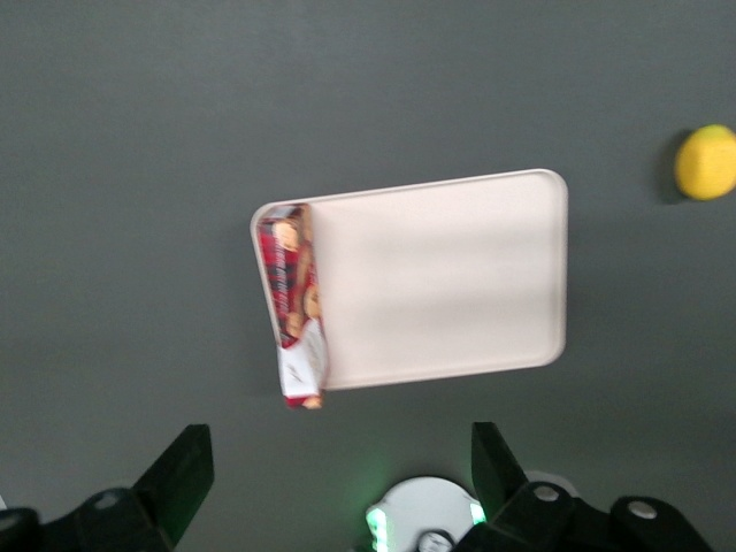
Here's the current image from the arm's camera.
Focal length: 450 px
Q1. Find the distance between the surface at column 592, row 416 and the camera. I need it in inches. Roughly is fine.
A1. 24 inches.

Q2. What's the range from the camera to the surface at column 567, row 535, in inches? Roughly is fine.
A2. 4 inches.

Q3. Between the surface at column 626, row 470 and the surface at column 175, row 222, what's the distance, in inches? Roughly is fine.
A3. 28 inches.

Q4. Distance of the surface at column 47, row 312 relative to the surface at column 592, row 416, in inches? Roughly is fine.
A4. 29 inches.

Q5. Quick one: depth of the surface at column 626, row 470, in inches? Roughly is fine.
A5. 25 inches.

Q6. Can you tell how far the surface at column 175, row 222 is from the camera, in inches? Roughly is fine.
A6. 21 inches.

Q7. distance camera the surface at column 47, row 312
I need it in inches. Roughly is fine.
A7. 22 inches.

